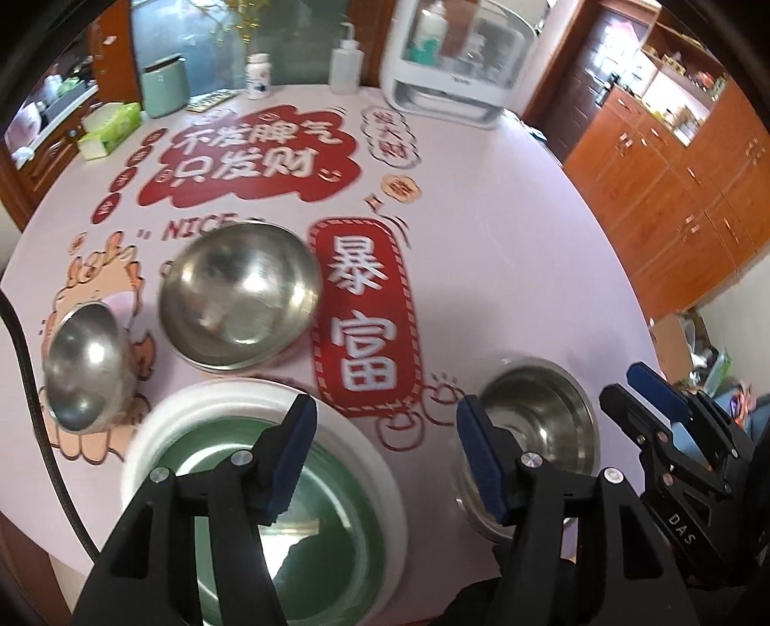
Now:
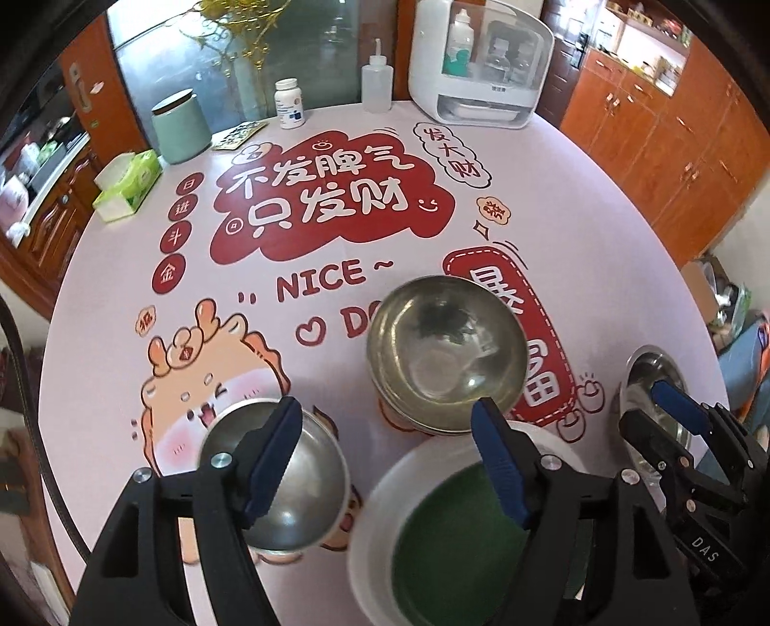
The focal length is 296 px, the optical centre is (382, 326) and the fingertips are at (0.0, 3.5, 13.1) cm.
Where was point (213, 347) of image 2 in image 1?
[107, 270]
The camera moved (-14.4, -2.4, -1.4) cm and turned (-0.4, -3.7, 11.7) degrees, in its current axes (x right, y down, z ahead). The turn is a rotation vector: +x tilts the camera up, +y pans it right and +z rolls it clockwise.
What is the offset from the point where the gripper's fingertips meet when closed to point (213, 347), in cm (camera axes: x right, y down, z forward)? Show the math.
Match in image 1: (107, 270)
Lens distortion: too large to triangulate
Depth by eye ~ 26.2 cm
Right of the camera ~ -17.0 cm
Down from the camera ~ 2.1 cm
Offset = (right, down, depth) - fingertips = (-17.0, 2.1, 26.2) - (0.0, 3.5, 13.1) = (-17.0, -1.4, 13.1) cm
Would the fingertips close on that exact spot? no
